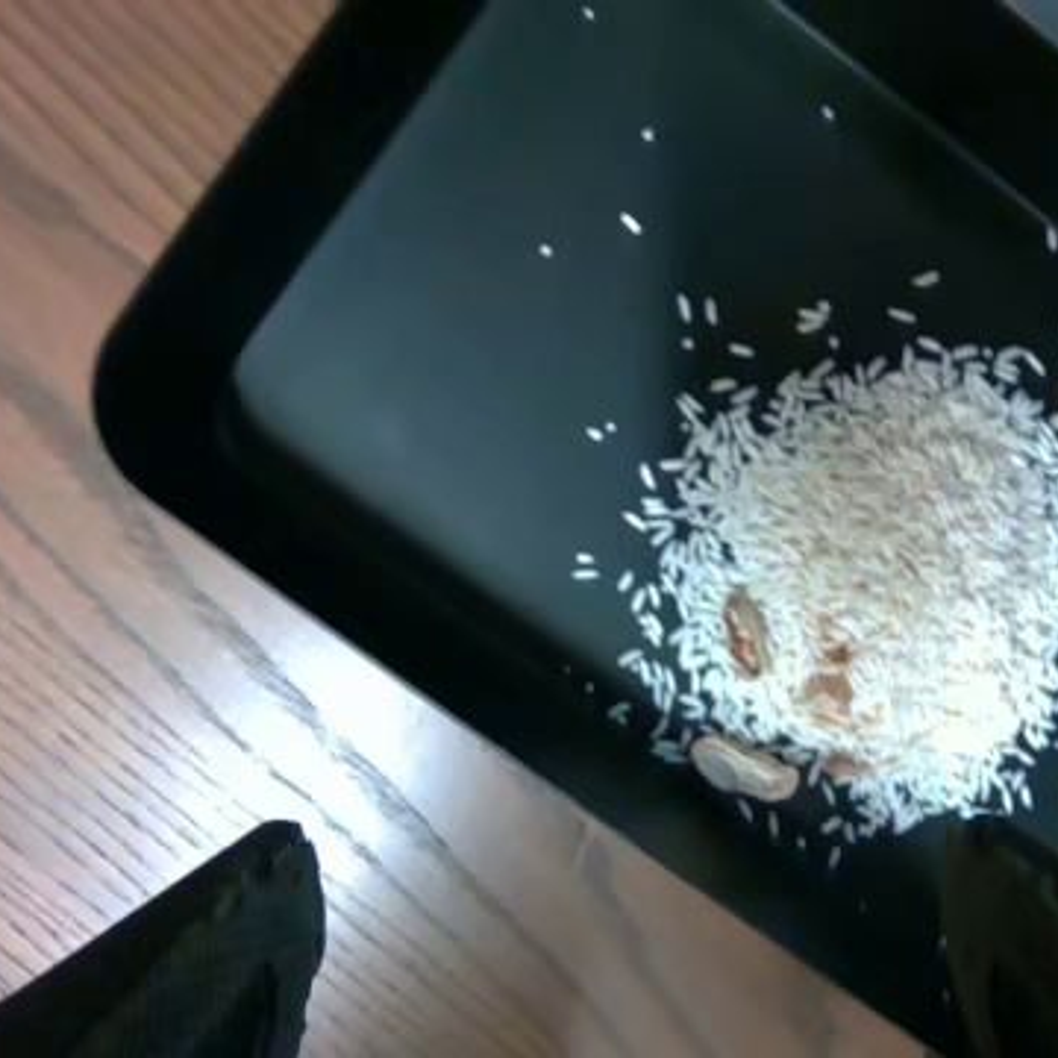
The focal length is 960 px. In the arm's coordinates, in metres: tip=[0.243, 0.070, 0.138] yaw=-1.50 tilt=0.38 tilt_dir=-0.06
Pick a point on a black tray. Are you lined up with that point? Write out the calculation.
Black tray: pixel (471, 380)
Spot straight below the gripper: (591, 620)
Error right in the image ≈ -0.030 m
Error up in the image ≈ 0.060 m
Image right, in the arm's axes = (cos(yaw), sin(yaw)) = (cos(-1.50), sin(-1.50)) = (0.071, -0.997)
Image up, in the arm's axes = (-sin(yaw), cos(yaw)) = (0.997, 0.071)
Move = error right × image right + error up × image up = -0.030 × (0.071, -0.997) + 0.060 × (0.997, 0.071) = (0.058, 0.034) m
Target = tip + move = (0.243, 0.070) + (0.058, 0.034) = (0.301, 0.104) m
Distance to move = √(0.058² + 0.034²) = 0.067 m
Lined up (within 0.02 m)? 0.067 ≥ 0.02, so no
